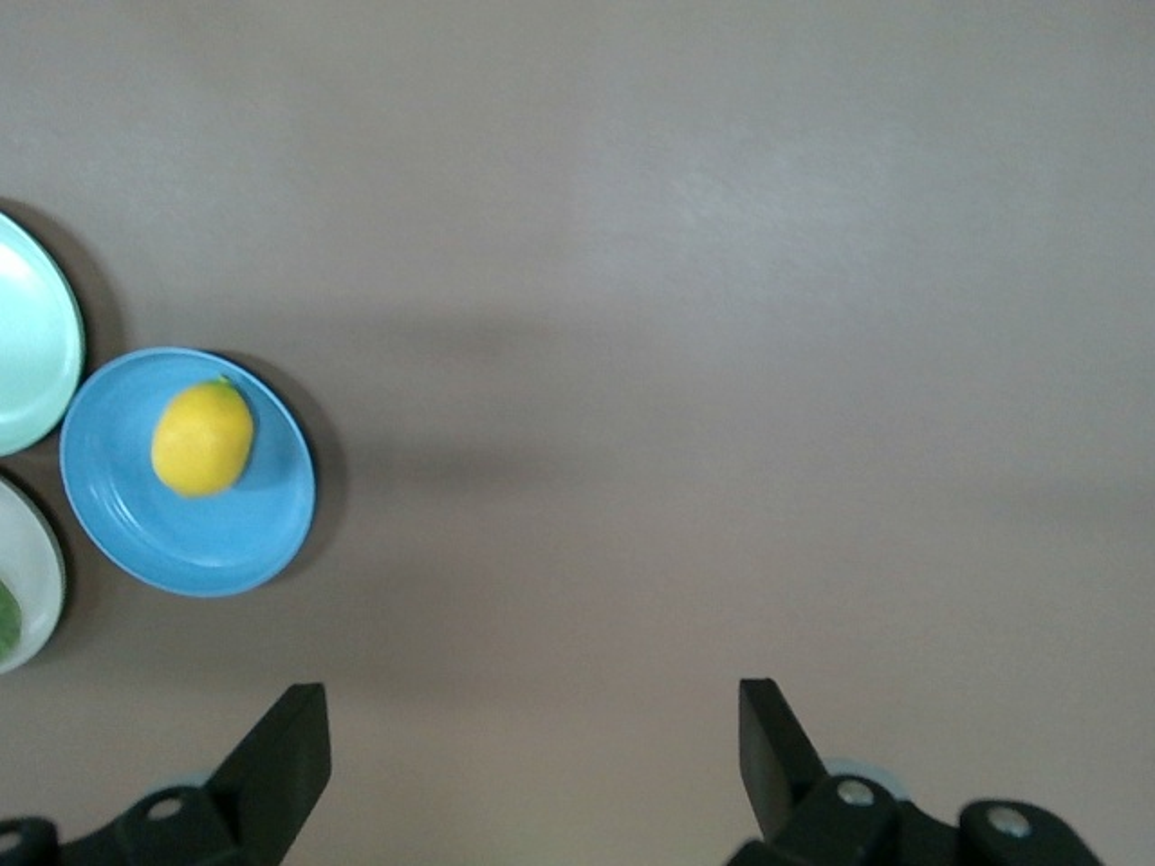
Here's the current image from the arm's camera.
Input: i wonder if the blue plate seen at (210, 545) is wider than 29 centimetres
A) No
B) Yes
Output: A
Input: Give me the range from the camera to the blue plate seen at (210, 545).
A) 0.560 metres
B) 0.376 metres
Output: A
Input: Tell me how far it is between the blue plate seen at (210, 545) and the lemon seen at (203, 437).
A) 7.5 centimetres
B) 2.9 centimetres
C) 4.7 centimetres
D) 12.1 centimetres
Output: D
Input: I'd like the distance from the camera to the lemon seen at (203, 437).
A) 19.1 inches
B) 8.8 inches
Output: A
